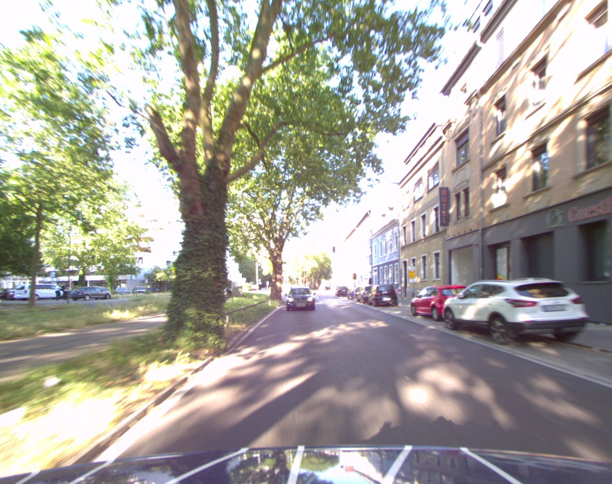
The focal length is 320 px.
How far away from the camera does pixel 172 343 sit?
671 centimetres

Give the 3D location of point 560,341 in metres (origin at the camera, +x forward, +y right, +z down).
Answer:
(7.59, 6.23, 2.45)

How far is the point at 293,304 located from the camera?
18454mm

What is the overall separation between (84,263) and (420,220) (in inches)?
1714

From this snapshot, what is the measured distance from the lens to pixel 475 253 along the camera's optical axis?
1746 centimetres

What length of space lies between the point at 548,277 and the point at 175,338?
549 inches

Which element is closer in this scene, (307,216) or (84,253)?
(307,216)

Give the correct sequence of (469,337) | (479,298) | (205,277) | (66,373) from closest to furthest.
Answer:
1. (66,373)
2. (205,277)
3. (479,298)
4. (469,337)

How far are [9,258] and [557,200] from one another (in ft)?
99.9

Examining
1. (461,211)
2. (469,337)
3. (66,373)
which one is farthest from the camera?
(461,211)

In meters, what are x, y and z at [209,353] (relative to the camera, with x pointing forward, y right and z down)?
(6.59, -2.11, 2.42)

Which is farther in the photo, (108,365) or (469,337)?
(469,337)

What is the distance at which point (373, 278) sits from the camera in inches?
1777

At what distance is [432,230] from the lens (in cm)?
2415

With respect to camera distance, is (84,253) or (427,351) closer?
(427,351)

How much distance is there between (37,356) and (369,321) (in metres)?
11.4

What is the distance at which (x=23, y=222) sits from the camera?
1937 cm

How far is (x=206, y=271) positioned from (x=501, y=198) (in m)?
15.3

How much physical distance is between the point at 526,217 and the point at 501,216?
1.85m

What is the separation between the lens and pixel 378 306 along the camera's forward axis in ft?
76.8

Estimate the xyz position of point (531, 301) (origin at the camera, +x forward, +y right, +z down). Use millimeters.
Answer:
(7274, 5190, 1399)

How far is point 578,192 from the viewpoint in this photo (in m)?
11.5

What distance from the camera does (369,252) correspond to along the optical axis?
48.1 metres
